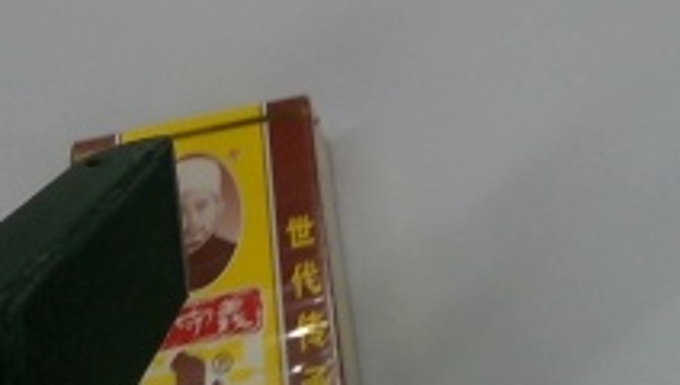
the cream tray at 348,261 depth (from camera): no cream tray visible
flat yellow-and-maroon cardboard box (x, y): 245,351
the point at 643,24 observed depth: 18.5 centimetres
